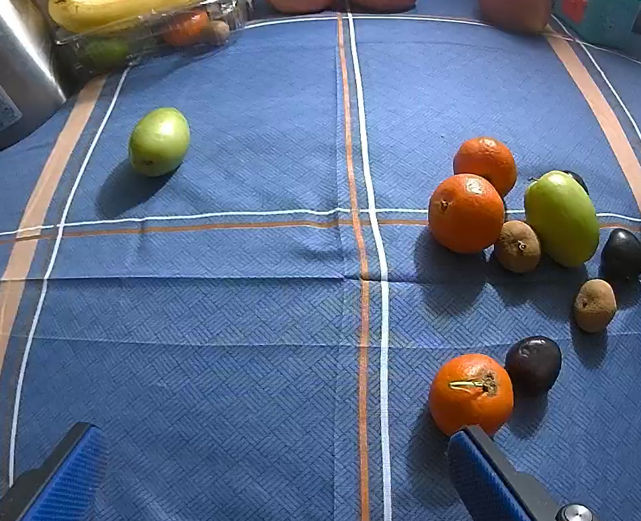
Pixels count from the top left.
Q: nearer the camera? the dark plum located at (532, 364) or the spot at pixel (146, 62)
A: the dark plum located at (532, 364)
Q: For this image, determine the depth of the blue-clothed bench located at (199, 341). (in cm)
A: approx. 19.4 centimetres
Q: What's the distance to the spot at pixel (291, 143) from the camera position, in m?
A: approx. 0.257 metres
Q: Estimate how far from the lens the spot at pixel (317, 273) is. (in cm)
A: approx. 21.0 centimetres
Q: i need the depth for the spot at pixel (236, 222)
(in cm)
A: approx. 22.9 centimetres
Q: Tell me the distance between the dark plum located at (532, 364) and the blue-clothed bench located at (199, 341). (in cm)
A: approx. 15.9 centimetres
